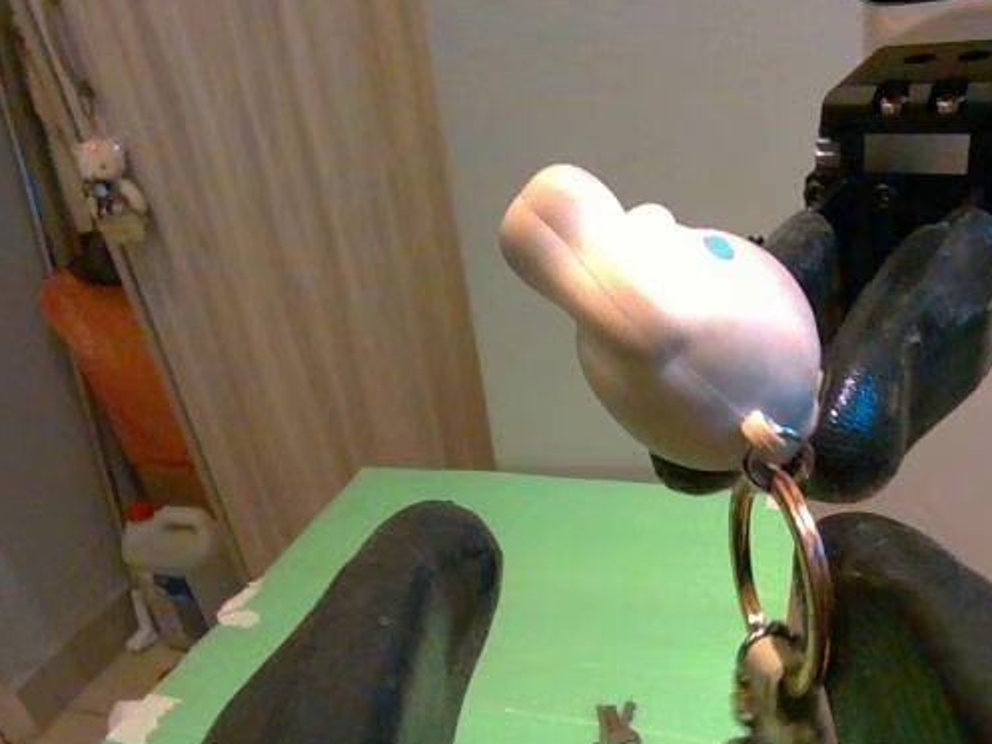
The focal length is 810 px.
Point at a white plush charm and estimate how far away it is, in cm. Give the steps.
Location: (699, 346)
Endpoints: (593, 386), (741, 238)
Size in pixels = √((741 - 593)² + (386 - 238)²) = 209 px
Actual size ≈ 2.5 cm
Depth = focal length × actual size / size in pixels = 810 × 2.5 / 209 = 9.7 cm
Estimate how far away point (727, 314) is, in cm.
9.1
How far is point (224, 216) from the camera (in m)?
0.90
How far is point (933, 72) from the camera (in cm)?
14.7
